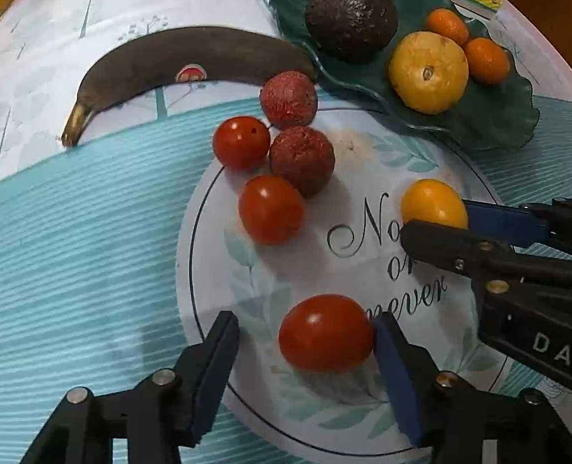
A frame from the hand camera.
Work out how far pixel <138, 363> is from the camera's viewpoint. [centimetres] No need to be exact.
~11 cm.

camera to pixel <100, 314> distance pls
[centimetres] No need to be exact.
~12 cm.

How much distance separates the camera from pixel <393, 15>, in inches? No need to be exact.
~6 in.

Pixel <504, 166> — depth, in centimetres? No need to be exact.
~18 cm.

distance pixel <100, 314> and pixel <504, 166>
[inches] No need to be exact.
~11 in.

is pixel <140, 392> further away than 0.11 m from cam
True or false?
False.

